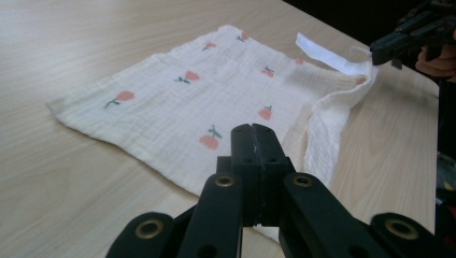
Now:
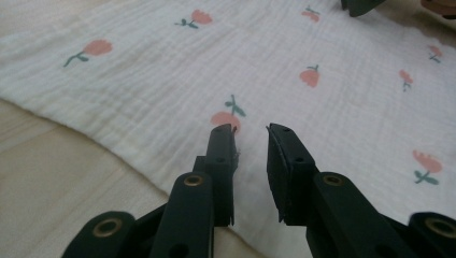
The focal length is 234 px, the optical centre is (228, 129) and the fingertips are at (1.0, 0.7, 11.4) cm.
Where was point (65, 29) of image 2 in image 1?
[104, 85]
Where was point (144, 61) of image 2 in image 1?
[155, 104]
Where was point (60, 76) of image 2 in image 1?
[103, 113]
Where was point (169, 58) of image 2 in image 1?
[171, 102]
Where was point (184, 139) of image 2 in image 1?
[182, 151]
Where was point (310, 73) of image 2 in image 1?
[265, 111]
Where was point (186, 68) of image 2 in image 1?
[182, 108]
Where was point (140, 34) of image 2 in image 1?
[152, 87]
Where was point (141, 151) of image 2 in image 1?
[156, 157]
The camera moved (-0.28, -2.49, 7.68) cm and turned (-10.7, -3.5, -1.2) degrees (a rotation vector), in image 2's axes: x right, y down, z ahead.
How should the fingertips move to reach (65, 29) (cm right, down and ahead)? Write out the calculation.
Same point in image 1: (104, 85)
Lens distortion: small
Corrected for the turn = (104, 85) rotated by (10.7, 3.5, 1.2) degrees = (117, 37)
Shift in x = 117 - 65 = 52 px
Pixels from centre = 117 - 228 = -111 px
Depth = (focal length * move right - pixels from centre * move ahead) / shift = (234 * (-0.28) - (-111) * 7.68) / 52 = (-65.52 - (-852.48)) / 52 = 786.96 / 52 = 15.1 cm
Right of the camera = (x - centre x) * depth / focal length = (65 - 228) * 15.1 / 234 = -10.5 cm
Down from the camera = (y - centre y) * depth / focal length = (29 - 129) * 15.1 / 234 = -6.5 cm
From the fingertips = (right, down, depth) - fingertips = (-10.5, -6.5, 15.1) - (1.0, 0.7, 11.4) = (-11.5, -7.2, 3.7) cm
Would the fingertips close on that exact spot? no
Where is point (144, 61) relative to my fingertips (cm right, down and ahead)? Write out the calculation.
Same point in image 1: (155, 104)
Lens distortion: small
Corrected for the turn = (155, 104) rotated by (10.7, 3.5, 1.2) degrees = (169, 58)
Shift in x = 169 - 144 = 25 px
Pixels from centre = 169 - 228 = -59 px
Depth = (focal length * move right - pixels from centre * move ahead) / shift = (234 * (-0.28) - (-59) * 7.68) / 25 = (-65.52 - (-453.12)) / 25 = 387.6 / 25 = 15.5 cm
Right of the camera = (x - centre x) * depth / focal length = (144 - 228) * 15.5 / 234 = -5.6 cm
Down from the camera = (y - centre y) * depth / focal length = (61 - 129) * 15.5 / 234 = -4.5 cm
From the fingertips = (right, down, depth) - fingertips = (-5.6, -4.5, 15.5) - (1.0, 0.7, 11.4) = (-6.6, -5.2, 4.1) cm
Would the fingertips close on that exact spot? no
